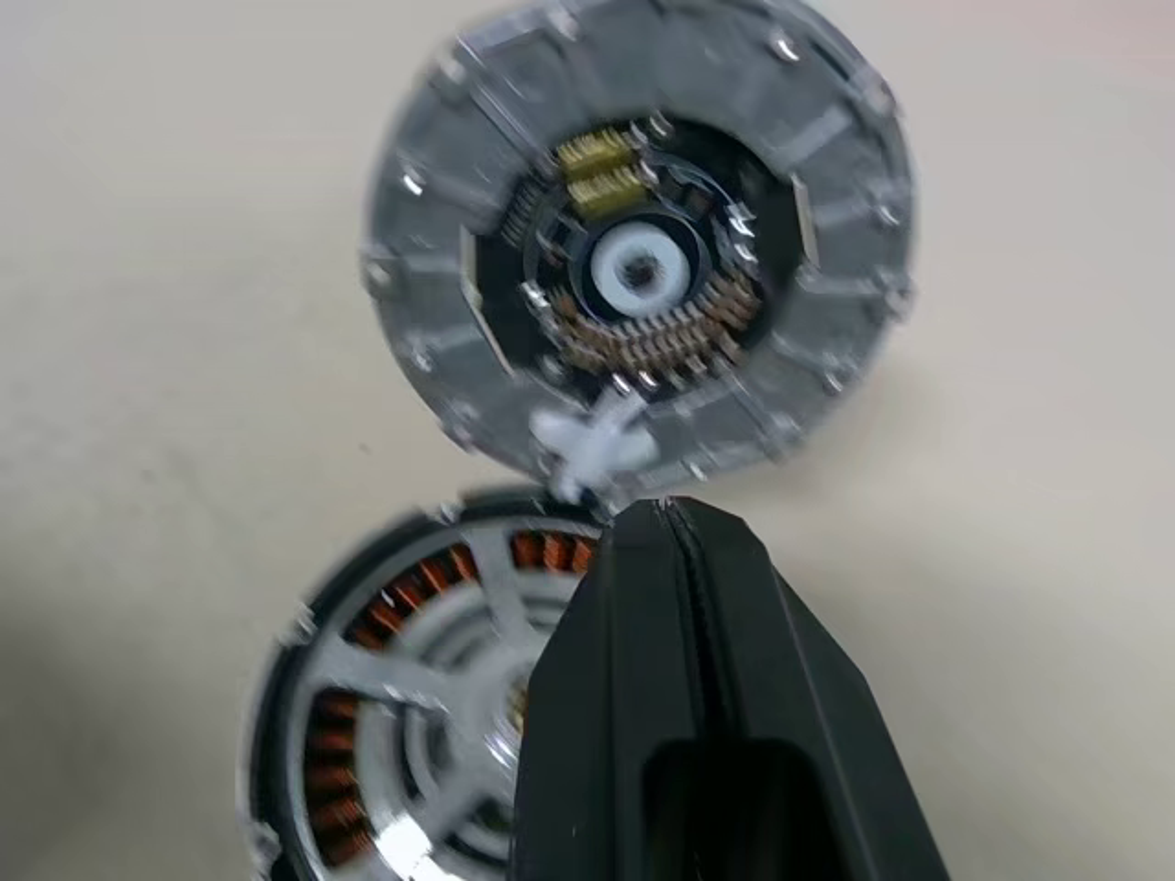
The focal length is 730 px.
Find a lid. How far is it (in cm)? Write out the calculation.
Location: (643, 219)
Endpoints: (364, 252), (907, 252)
Apparent size = 907 − 364 = 543 px
Real size ≈ 9.2 cm
Distance = focal length × real size ÷ apparent size = 730 × 9.2 ÷ 543 = 12.4 cm
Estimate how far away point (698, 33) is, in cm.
10.4
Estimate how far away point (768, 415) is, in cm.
14.2
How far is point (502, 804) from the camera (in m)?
0.12
